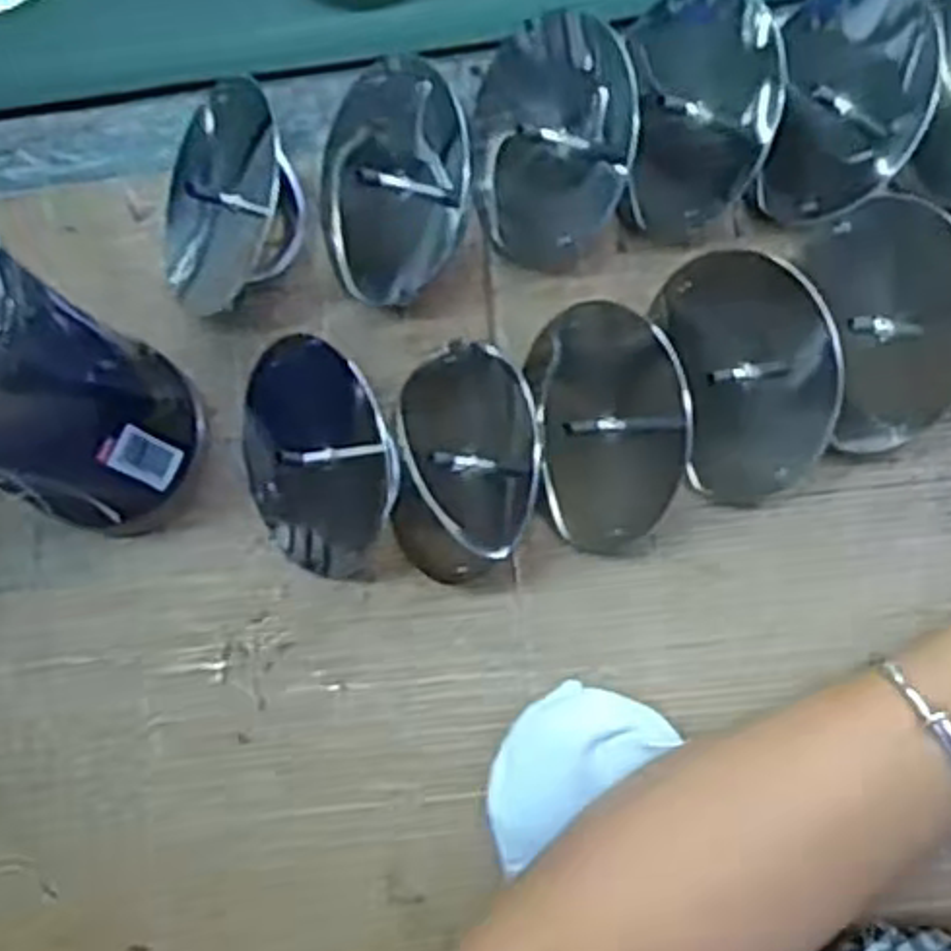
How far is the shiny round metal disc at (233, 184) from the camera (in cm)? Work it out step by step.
Opposite edges: (241, 78), (227, 315)
True size ~ 8.8 cm
Size in the image = sqrt((241 - 227)**2 + (315 - 78)**2) = 237 px
Focal length ~ 1180 px
Distance = focal length * true size / size in the image = 1180 * 8.8 / 237 = 43.8 cm
